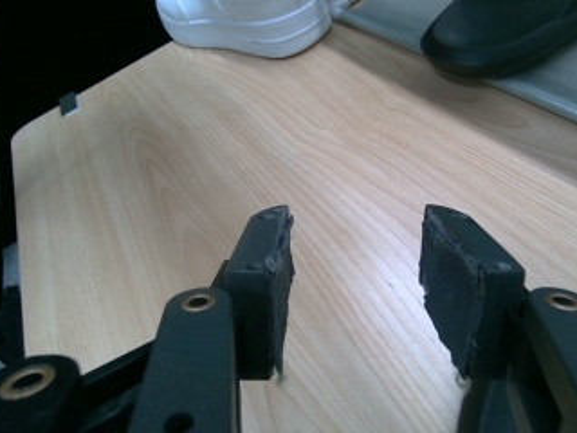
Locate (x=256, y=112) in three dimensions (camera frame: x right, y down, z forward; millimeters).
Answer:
(-27, -92, 352)

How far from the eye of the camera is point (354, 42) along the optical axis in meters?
0.37

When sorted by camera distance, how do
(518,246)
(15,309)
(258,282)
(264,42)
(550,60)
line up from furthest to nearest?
(264,42) → (15,309) → (550,60) → (518,246) → (258,282)

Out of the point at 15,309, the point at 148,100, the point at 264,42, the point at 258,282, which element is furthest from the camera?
the point at 148,100

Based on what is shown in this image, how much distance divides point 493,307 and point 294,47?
36.3 centimetres

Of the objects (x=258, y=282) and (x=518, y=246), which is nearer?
(x=258, y=282)

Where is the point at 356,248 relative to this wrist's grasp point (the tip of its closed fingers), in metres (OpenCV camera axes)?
(0.021, 0.010, 0.119)

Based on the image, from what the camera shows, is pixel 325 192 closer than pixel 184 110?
Yes

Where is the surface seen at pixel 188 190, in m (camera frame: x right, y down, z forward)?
(-0.078, -0.021, 0.316)

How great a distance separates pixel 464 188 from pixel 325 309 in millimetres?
111

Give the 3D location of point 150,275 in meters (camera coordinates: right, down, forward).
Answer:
(-0.092, 0.040, 0.274)

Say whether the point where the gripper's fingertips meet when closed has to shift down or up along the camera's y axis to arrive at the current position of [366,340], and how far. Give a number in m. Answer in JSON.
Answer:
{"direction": "down", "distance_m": 0.054}

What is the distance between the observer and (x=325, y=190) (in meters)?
0.27

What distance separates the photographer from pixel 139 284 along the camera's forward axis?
0.27 metres

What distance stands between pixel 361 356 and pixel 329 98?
8.61 inches

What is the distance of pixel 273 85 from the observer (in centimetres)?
37.0

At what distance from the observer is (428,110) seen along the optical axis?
28.1 centimetres

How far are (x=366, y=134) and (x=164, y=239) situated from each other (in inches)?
6.54

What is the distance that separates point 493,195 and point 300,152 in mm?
142

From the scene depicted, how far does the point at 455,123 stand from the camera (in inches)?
10.40

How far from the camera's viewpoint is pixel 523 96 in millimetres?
254

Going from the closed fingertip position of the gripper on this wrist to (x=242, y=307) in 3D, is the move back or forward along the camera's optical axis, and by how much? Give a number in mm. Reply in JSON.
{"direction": "back", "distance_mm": 36}

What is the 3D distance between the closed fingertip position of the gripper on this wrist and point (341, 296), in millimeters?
110

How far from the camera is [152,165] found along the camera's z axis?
355mm

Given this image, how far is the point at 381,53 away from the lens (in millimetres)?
346

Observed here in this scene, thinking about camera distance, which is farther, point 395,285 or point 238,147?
point 238,147

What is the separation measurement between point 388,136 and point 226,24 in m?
0.23
